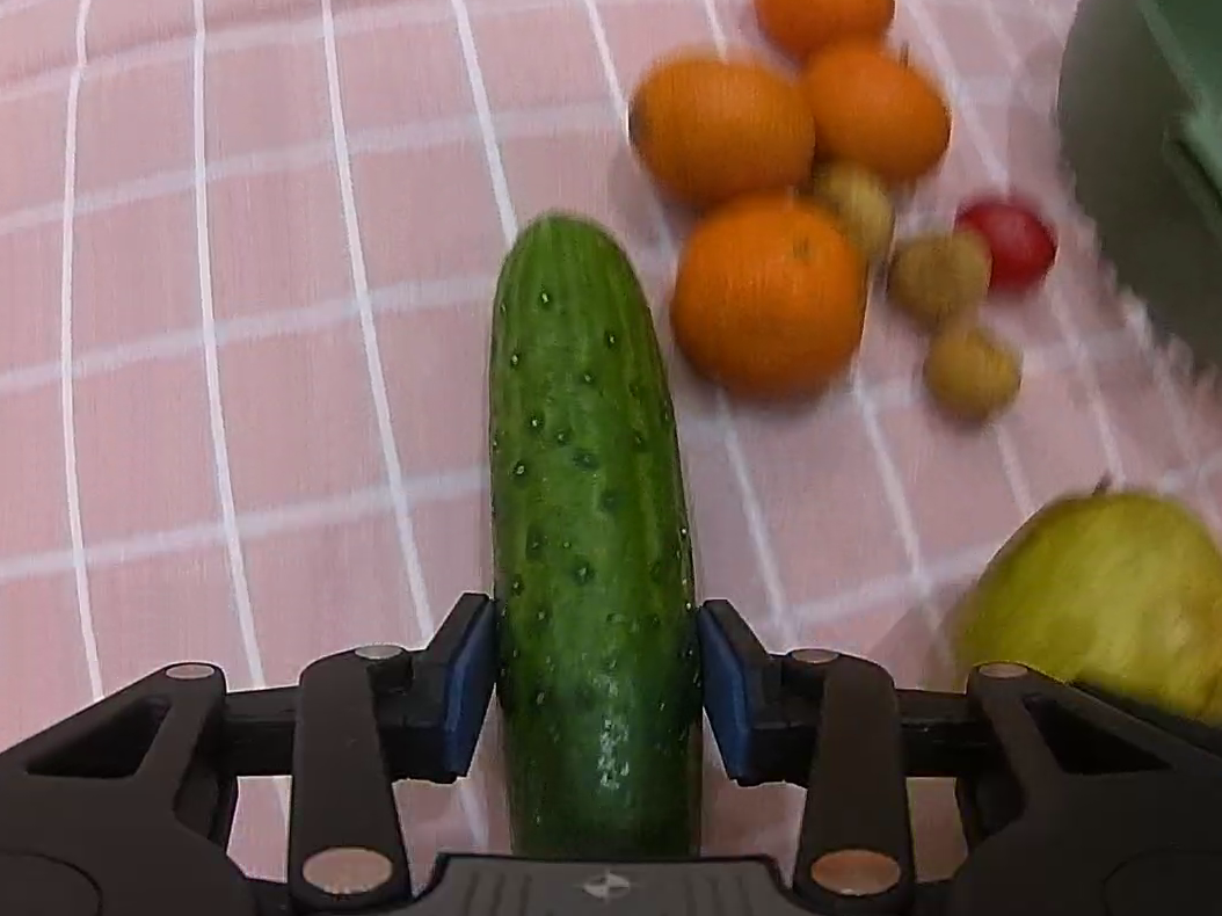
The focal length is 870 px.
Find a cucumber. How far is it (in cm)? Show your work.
Pixel: (588, 520)
Edges: (492, 542), (690, 533)
Size in the image = √((690 - 492)² + (542 - 533)²) = 198 px
Actual size ≈ 3.3 cm
Depth = focal length · actual size / size in the image = 870 · 3.3 / 198 = 14.5 cm
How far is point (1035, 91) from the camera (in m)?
0.26
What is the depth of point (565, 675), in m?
0.12
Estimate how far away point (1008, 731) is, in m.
0.08
